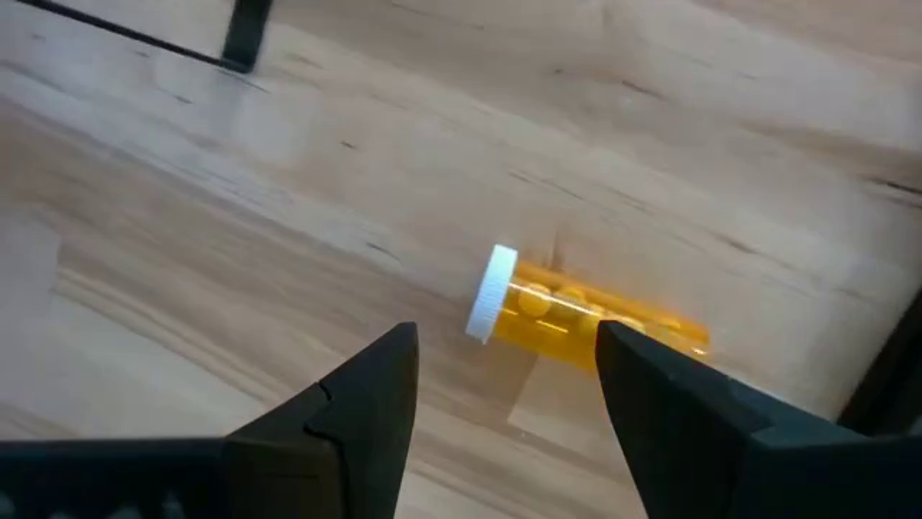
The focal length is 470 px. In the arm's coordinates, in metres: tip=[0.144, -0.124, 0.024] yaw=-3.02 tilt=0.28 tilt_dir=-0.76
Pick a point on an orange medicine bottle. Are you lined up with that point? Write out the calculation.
Orange medicine bottle: at (553, 313)
Spot straight below the gripper: (525, 308)
Offset right in the image ≈ 0.009 m
Offset up in the image ≈ -0.001 m
Image right, in the arm's axes = (cos(yaw), sin(yaw)) = (cos(-3.02), sin(-3.02)) = (-0.993, -0.121)
Image up, in the arm's axes = (-sin(yaw), cos(yaw)) = (0.121, -0.993)
Move = offset right × image right + offset up × image up = 0.009 × (-0.993, -0.121) + (-0.001) × (0.121, -0.993) = (-0.009, 0.000) m
New position = tip + move = (0.144, -0.124) + (-0.009, 0.000) = (0.135, -0.124) m
Distance to move = √((-0.009)² + 0.000²) = 0.009 m
Lined up (within 0.02 m)? 0.009 < 0.02, so yes
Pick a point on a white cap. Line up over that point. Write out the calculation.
White cap: at (494, 293)
Spot straight below the gripper: (525, 308)
Offset right in the image ≈ -0.007 m
Offset up in the image ≈ 0.008 m
Image right, in the arm's axes = (cos(yaw), sin(yaw)) = (cos(-3.02), sin(-3.02)) = (-0.993, -0.121)
Image up, in the arm's axes = (-sin(yaw), cos(yaw)) = (0.121, -0.993)
Move = offset right × image right + offset up × image up = -0.007 × (-0.993, -0.121) + 0.008 × (0.121, -0.993) = (0.008, -0.007) m
New position = tip + move = (0.144, -0.124) + (0.008, -0.007) = (0.152, -0.131) m
Distance to move = √(0.008² + (-0.007)²) = 0.011 m
Lined up already (within 0.02 m)? 0.011 < 0.02, so yes
